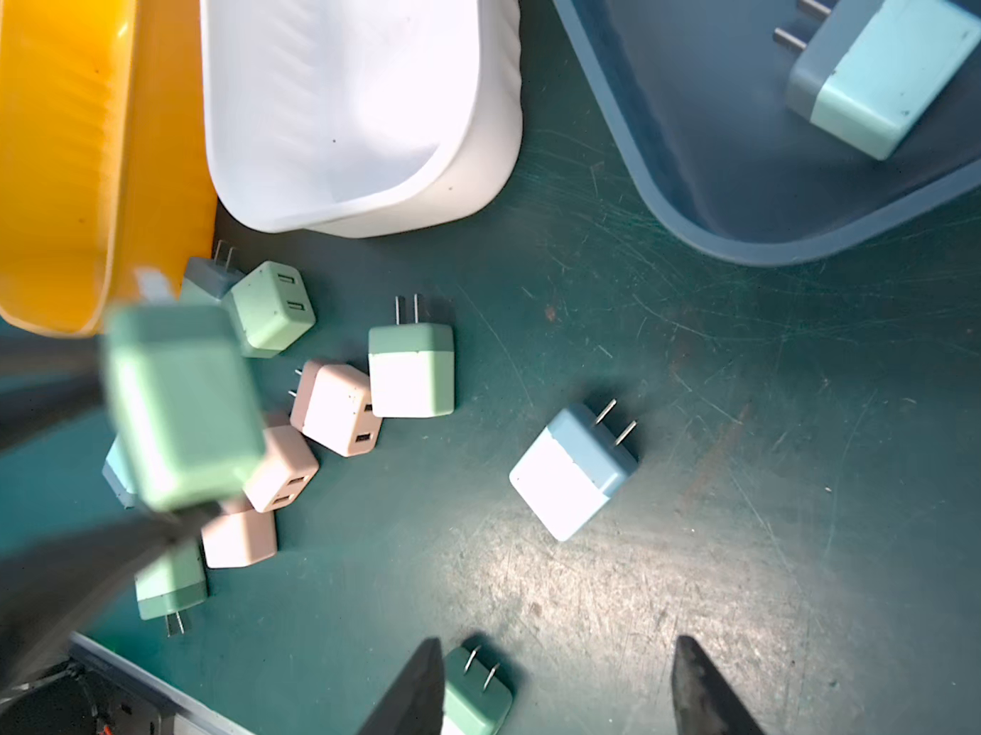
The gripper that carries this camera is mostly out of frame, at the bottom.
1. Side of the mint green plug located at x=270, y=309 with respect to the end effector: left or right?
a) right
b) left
b) left
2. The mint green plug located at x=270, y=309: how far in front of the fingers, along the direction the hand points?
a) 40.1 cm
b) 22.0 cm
b) 22.0 cm
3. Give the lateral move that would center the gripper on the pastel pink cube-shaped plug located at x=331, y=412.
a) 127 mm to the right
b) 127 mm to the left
b) 127 mm to the left
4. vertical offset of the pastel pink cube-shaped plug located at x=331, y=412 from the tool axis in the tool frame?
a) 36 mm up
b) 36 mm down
b) 36 mm down
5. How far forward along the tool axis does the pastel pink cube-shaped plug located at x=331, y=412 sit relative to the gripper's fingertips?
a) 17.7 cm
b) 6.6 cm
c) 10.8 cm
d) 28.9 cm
a) 17.7 cm
